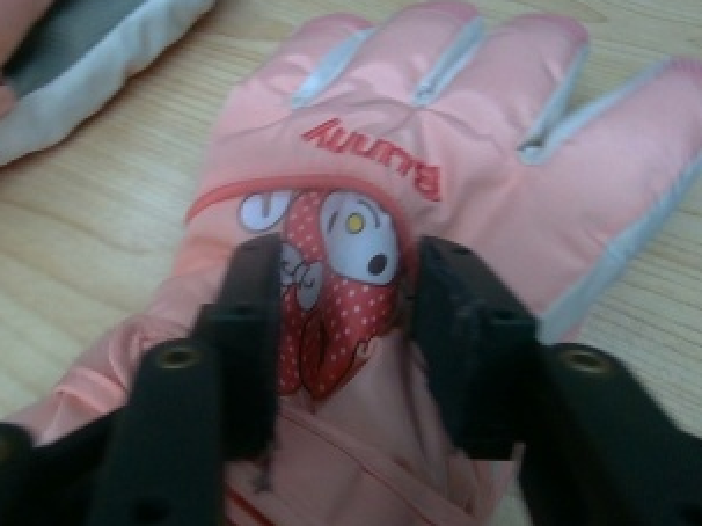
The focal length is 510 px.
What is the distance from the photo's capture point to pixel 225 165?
11.8cm

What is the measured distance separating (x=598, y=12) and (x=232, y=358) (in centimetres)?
19.5

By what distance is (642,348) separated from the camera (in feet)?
0.463

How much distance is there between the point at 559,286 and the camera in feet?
0.347

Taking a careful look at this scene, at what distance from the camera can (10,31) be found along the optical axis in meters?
0.113

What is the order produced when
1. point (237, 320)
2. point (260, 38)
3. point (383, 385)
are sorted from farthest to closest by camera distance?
point (260, 38)
point (383, 385)
point (237, 320)

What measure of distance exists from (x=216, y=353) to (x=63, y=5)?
0.126m

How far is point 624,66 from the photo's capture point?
0.183 m

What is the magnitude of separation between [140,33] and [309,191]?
0.082 meters

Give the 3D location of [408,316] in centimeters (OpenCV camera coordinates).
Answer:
(1.1, 1.0, 10.0)

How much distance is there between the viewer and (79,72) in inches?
5.15

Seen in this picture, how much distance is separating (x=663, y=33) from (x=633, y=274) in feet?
0.332

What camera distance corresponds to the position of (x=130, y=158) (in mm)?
146

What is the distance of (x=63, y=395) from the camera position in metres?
0.093

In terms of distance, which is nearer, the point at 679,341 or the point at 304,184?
the point at 304,184

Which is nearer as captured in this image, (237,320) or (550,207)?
(237,320)

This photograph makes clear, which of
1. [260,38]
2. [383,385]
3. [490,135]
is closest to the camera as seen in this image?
[383,385]

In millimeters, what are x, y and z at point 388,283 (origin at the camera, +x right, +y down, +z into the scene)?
(7, 4, 97)

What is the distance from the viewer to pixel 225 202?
0.111 metres

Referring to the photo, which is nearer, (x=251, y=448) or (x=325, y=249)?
(x=251, y=448)

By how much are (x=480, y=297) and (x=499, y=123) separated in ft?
0.186

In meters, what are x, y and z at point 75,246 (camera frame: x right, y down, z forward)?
(-0.076, -0.004, 0.132)
